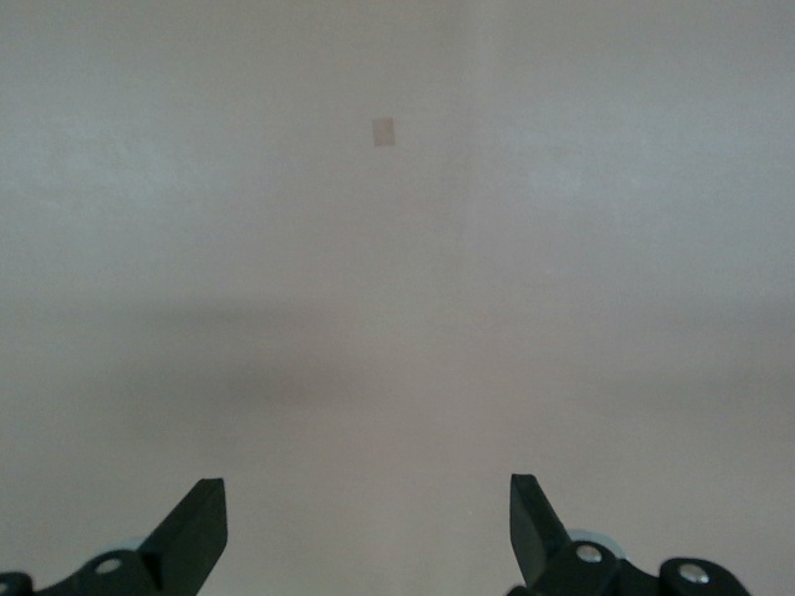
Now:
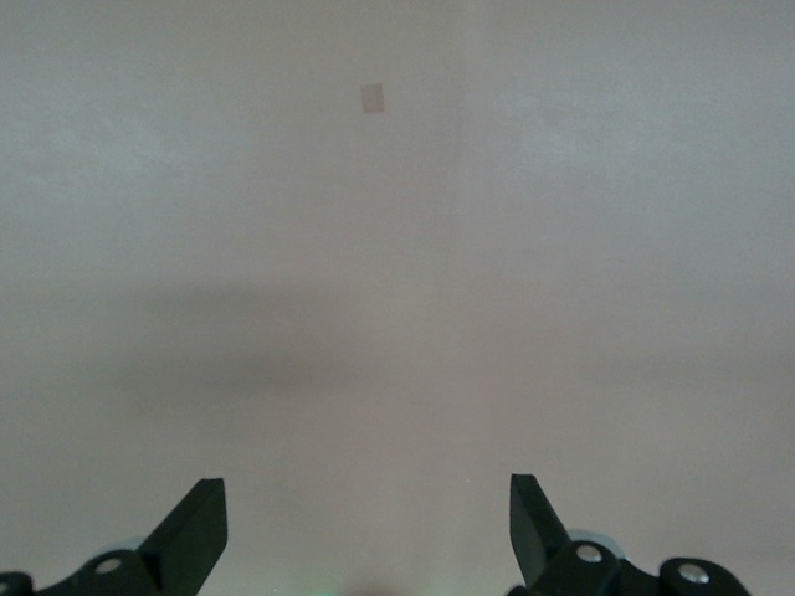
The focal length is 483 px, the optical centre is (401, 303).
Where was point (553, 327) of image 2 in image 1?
[557, 358]
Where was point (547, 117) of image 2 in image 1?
[553, 153]
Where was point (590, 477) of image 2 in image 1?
[593, 510]
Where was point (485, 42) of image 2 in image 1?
[494, 81]
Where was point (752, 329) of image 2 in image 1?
[754, 364]
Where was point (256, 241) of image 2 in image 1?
[265, 268]
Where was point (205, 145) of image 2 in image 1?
[218, 174]
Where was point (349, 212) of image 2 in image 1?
[358, 242]
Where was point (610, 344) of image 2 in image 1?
[614, 377]
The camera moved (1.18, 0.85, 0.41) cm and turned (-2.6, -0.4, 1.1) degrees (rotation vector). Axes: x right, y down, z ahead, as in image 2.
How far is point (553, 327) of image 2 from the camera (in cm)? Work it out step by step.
Same point in image 1: (557, 358)
Lens distortion: small
With the camera's turn undone = (557, 358) rotated by (2.6, 0.4, -1.1) degrees = (561, 333)
Disparity in x = 561 - 553 = 8 px, too small to triangulate
Depth by eye ~ 57.2 cm
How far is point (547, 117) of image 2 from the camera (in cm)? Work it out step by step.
Same point in image 1: (553, 153)
Lens distortion: small
With the camera's turn undone = (553, 153) rotated by (2.6, 0.4, -1.1) degrees = (556, 125)
Disparity in x = 556 - 547 = 9 px, too small to triangulate
Depth by eye ~ 52.1 cm
